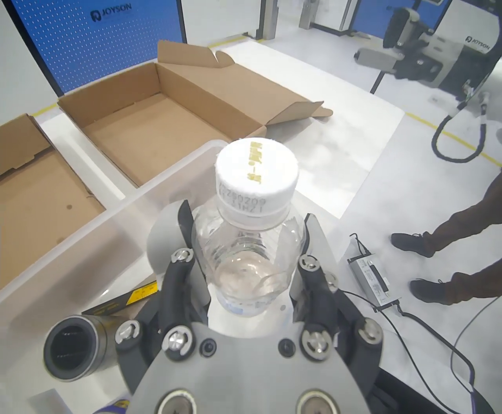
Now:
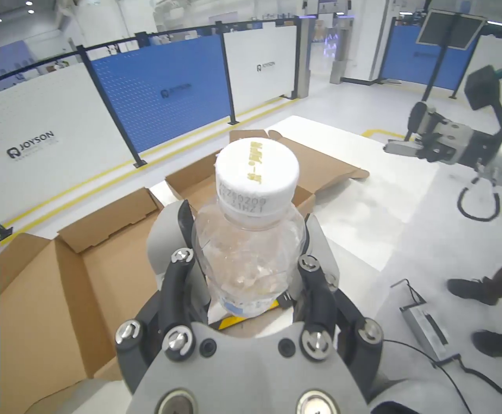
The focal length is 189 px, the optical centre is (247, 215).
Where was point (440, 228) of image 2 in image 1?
[390, 186]
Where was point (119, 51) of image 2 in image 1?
out of view
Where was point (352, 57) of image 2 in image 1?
[324, 0]
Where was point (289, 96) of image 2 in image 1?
[254, 36]
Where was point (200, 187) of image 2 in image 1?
[118, 118]
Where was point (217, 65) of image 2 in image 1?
out of view
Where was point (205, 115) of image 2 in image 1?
[150, 47]
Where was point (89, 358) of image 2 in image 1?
out of view
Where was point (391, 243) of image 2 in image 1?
[351, 191]
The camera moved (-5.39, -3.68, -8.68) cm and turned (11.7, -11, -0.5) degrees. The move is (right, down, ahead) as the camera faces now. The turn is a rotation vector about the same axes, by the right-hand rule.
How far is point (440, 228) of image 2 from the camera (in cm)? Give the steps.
Same point in image 1: (390, 186)
Lens distortion: too large to triangulate
Depth by eye ≈ 124.5 cm
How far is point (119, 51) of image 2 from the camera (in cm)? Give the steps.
Same point in image 1: out of view, so can't triangulate
Depth by eye ≈ 168.7 cm
